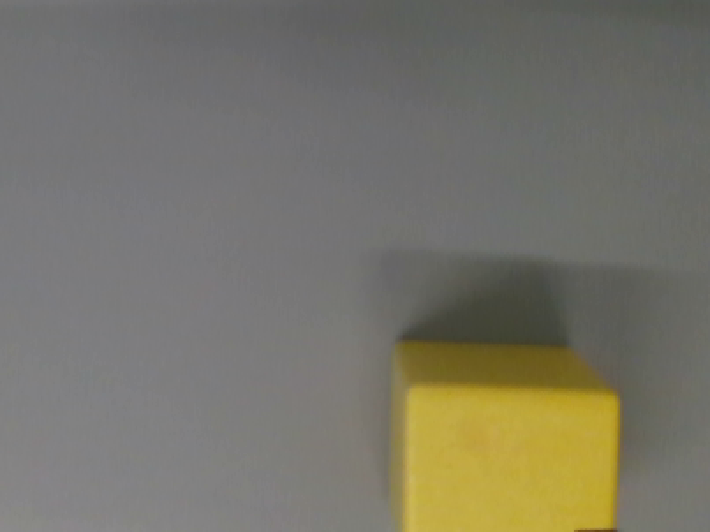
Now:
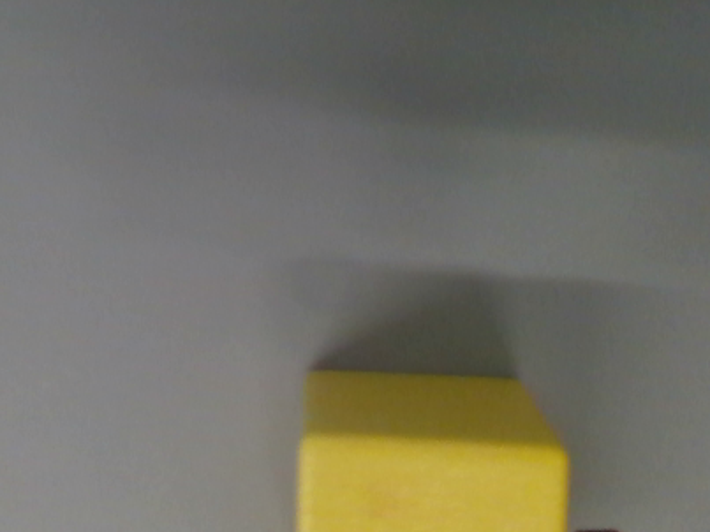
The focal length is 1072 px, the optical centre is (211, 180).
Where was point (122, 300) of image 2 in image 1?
[238, 285]
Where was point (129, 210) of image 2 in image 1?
[243, 210]
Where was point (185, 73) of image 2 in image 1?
[290, 95]
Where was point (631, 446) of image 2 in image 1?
[665, 402]
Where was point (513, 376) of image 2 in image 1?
[566, 344]
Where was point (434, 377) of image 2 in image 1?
[500, 346]
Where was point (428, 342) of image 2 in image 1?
[495, 317]
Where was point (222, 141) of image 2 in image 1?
[321, 152]
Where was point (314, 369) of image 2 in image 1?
[402, 339]
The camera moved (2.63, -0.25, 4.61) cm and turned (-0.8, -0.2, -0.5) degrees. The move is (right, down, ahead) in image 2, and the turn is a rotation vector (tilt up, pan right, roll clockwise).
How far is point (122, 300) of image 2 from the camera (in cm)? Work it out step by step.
Match in image 1: (238, 285)
Lens distortion: small
Corrected for the turn = (238, 285) rotated by (0.8, 0.2, 0.5) degrees = (241, 270)
Disparity in x = 241 - 122 = 119 px
Pixels from centre = 241 - 211 = 30 px
Depth = (focal length · move right - pixels from centre · move ahead) / disparity = (1072 · 2.63 - 30 · 4.61) / 119 = (2819.36 - 138.3) / 119 = 2681.06 / 119 = 22.5 cm
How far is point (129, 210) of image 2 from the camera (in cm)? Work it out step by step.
Match in image 1: (243, 210)
Lens distortion: small
Corrected for the turn = (243, 210) rotated by (0.8, 0.2, 0.5) degrees = (247, 195)
Disparity in x = 247 - 129 = 118 px
Pixels from centre = 247 - 211 = 36 px
Depth = (focal length · move right - pixels from centre · move ahead) / disparity = (1072 · 2.63 - 36 · 4.61) / 118 = (2819.36 - 165.96) / 118 = 2653.4 / 118 = 22.5 cm
